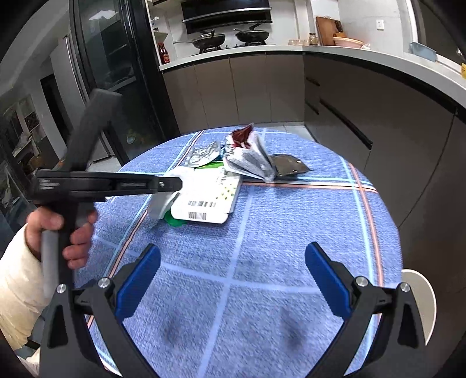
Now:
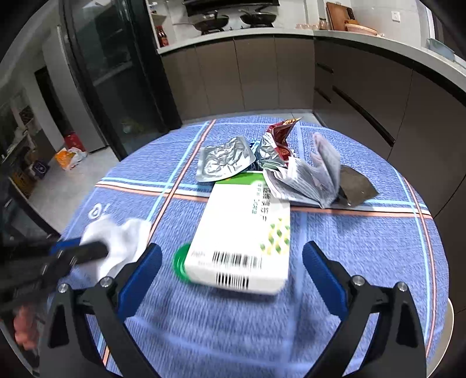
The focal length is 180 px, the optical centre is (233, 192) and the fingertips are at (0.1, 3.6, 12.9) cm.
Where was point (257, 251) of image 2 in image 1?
[213, 199]
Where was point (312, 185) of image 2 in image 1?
[255, 165]
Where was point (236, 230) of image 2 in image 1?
[203, 190]
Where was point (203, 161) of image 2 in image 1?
[190, 157]
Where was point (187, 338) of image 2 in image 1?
[167, 261]
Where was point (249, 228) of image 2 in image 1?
[211, 189]
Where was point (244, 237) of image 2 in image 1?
[207, 193]
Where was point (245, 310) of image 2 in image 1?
[206, 241]
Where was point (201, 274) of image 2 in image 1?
[180, 214]
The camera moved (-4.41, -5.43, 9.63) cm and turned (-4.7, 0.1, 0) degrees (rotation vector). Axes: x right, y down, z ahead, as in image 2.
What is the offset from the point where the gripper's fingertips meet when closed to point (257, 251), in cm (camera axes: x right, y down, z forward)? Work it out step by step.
In image 1: (213, 199)
Lens distortion: small
With the camera's turn undone = (213, 199) rotated by (4.7, -0.1, 0) degrees = (213, 184)
Parallax in y = 184 - 251 = -67 px
Pixels from centre = 184 - 192 = -8 px
Depth = (focal length × move down - pixels from centre × move ahead) / parallax = (180 × (-5.43) - (-8) × 9.63) / (-67) = (-977.4 - (-77.04)) / (-67) = -900.36 / (-67) = 13.4 cm
Right of the camera ≈ 1.8 cm
Down from the camera ≈ 4.6 cm
Offset = (right, down, depth) - fingertips = (1.8, 4.6, 13.4) - (0.1, 3.6, 12.9) = (1.7, 1.0, 0.5) cm
Between the fingers? yes
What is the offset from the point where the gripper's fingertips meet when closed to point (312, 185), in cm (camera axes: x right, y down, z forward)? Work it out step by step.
In image 1: (255, 165)
Lens distortion: too large to triangulate
Depth ≈ 15.0 cm
Right of the camera ≈ 7.0 cm
Down from the camera ≈ -0.7 cm
Offset = (right, down, depth) - fingertips = (7.0, -0.7, 15.0) - (0.1, 3.6, 12.9) = (6.9, -4.3, 2.1) cm
Between the fingers? no
